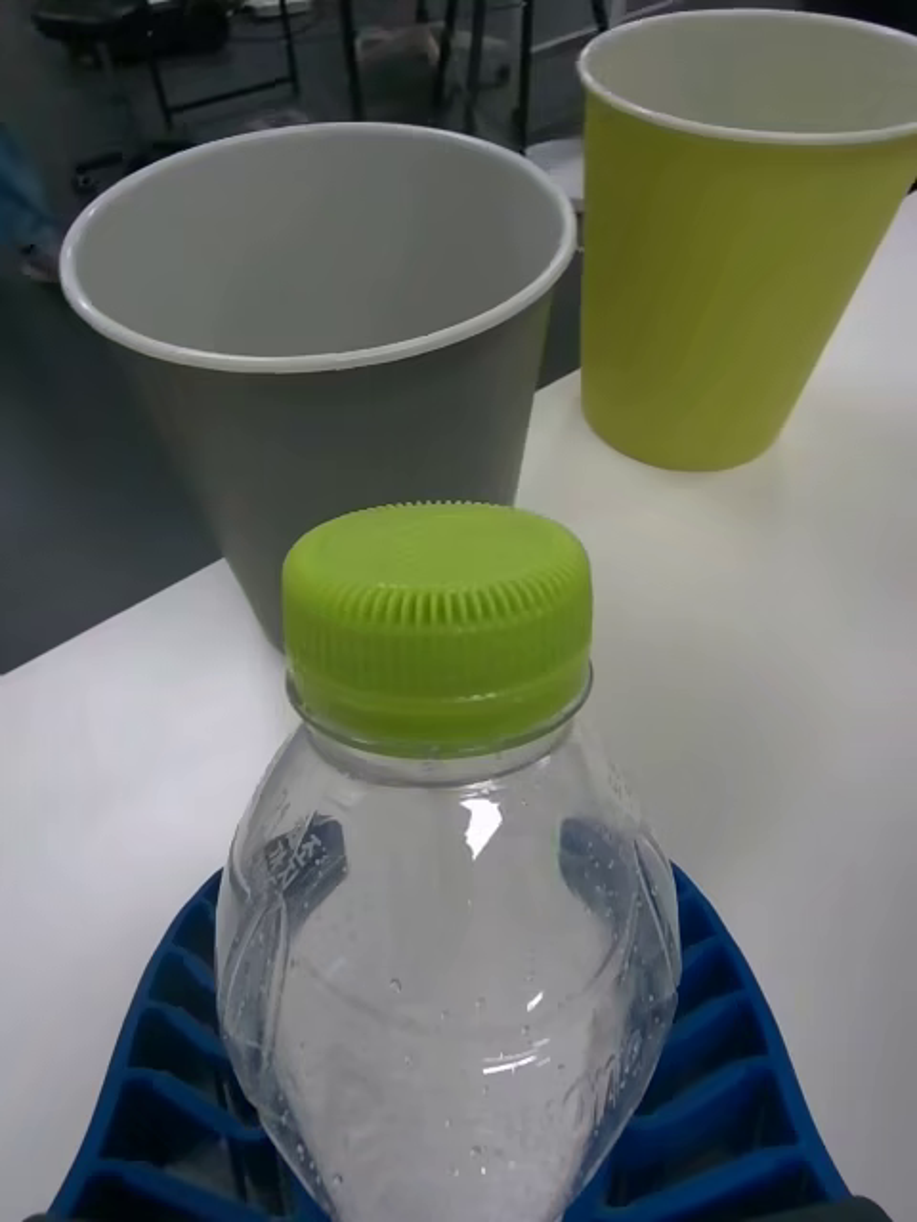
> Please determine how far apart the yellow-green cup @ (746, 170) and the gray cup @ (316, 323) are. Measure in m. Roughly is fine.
0.24 m
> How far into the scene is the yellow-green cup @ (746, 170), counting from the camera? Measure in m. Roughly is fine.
0.37 m
